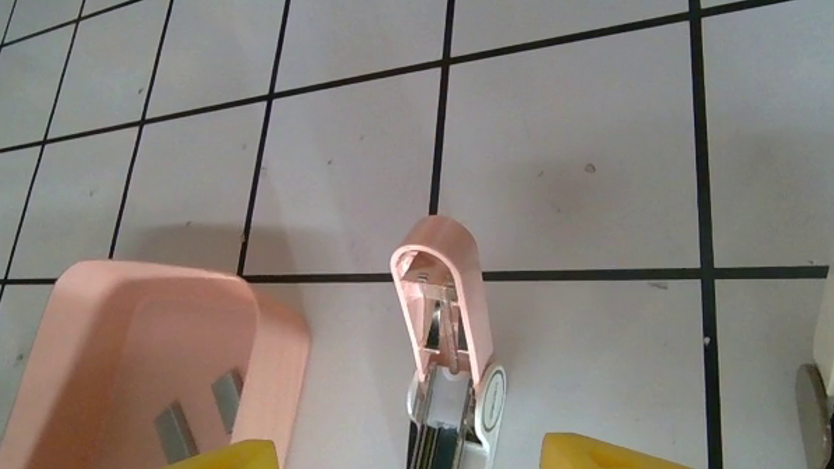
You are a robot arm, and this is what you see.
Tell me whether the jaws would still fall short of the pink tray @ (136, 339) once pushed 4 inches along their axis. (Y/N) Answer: Y
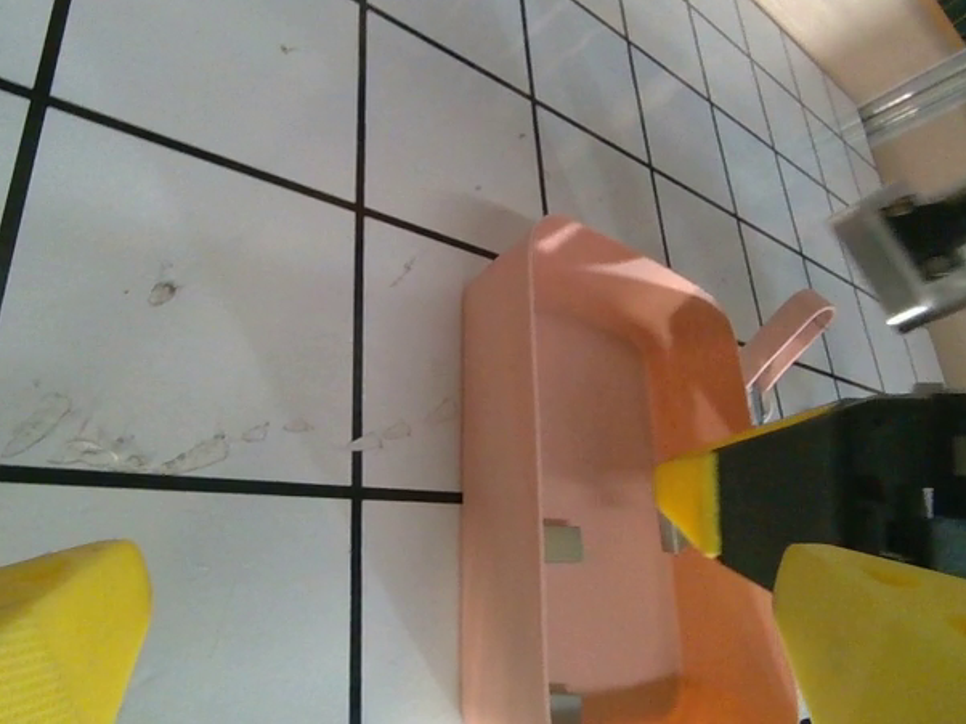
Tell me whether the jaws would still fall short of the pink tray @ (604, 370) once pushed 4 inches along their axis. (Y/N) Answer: Y
